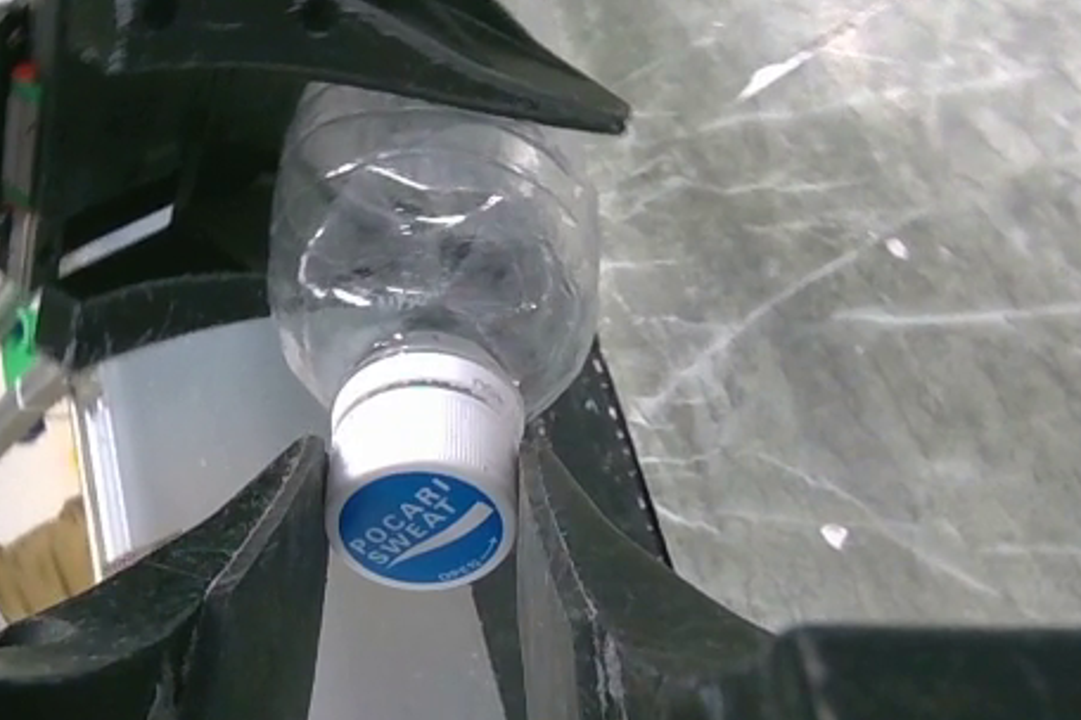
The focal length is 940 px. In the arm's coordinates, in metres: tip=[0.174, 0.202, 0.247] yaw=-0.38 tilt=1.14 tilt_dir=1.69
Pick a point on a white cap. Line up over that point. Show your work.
White cap: at (425, 422)
Where the gripper would land: (952, 427)
Offset right in the picture ≈ 0.011 m, after correcting for the viewing angle (in raw pixels, the point is left of the landing spot)
Offset up in the picture ≈ 0.007 m
Picture right, in the arm's axes = (cos(yaw), sin(yaw)) = (cos(-0.38), sin(-0.38)) = (0.929, -0.371)
Picture up, in the arm's axes = (-sin(yaw), cos(yaw)) = (0.371, 0.929)
Move = offset right × picture right + offset up × picture up = 0.011 × (0.929, -0.371) + 0.007 × (0.371, 0.929) = (0.013, 0.002) m
New position = tip + move = (0.174, 0.202) + (0.013, 0.002) = (0.187, 0.204) m
Length of the move = √(0.013² + 0.002²) = 0.013 m
Lined up already (within 0.02 m)? 0.013 < 0.02, so yes
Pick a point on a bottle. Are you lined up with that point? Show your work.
Bottle: at (430, 228)
Where the gripper would land: (952, 427)
Offset right in the picture ≈ -0.014 m
Offset up in the picture ≈ 0.042 m
Picture right, in the arm's axes = (cos(yaw), sin(yaw)) = (cos(-0.38), sin(-0.38)) = (0.929, -0.371)
Picture up, in the arm's axes = (-sin(yaw), cos(yaw)) = (0.371, 0.929)
Move = offset right × picture right + offset up × picture up = -0.014 × (0.929, -0.371) + 0.042 × (0.371, 0.929) = (0.003, 0.044) m
New position = tip + move = (0.174, 0.202) + (0.003, 0.044) = (0.177, 0.246) m
Length of the move = √(0.003² + 0.044²) = 0.044 m
Lined up (within 0.02 m)? 0.044 ≥ 0.02, so no
